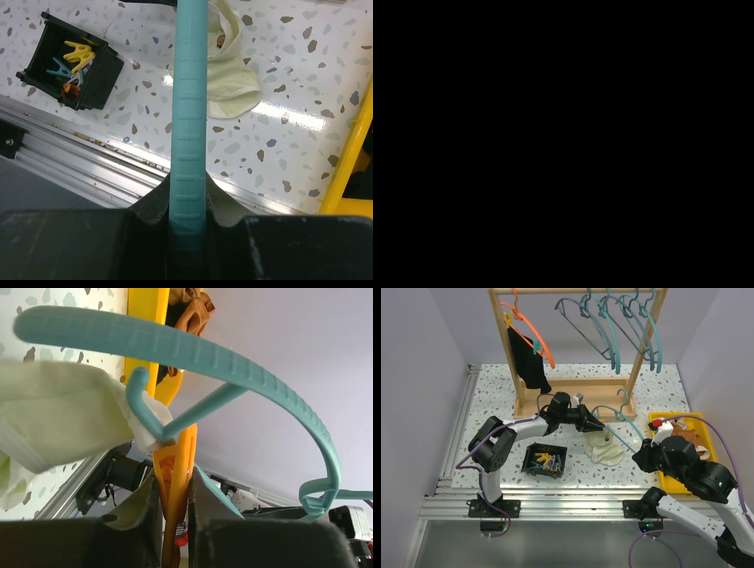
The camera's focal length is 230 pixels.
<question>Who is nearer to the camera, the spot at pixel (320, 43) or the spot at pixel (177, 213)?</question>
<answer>The spot at pixel (177, 213) is closer.</answer>
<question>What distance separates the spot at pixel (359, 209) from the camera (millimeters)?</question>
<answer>It's roughly 338 mm from the lens.</answer>
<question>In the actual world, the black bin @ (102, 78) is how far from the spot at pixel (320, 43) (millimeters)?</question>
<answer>They're about 360 mm apart.</answer>
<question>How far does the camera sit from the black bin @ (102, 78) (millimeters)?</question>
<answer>Around 393 mm.</answer>
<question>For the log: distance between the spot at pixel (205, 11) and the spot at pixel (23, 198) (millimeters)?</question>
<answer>Roughly 562 mm.</answer>
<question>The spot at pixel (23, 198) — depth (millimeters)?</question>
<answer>Roughly 477 mm.</answer>
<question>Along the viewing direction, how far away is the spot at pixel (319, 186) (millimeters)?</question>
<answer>Its depth is about 353 mm.</answer>
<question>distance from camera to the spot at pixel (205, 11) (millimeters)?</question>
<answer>Around 75 mm.</answer>
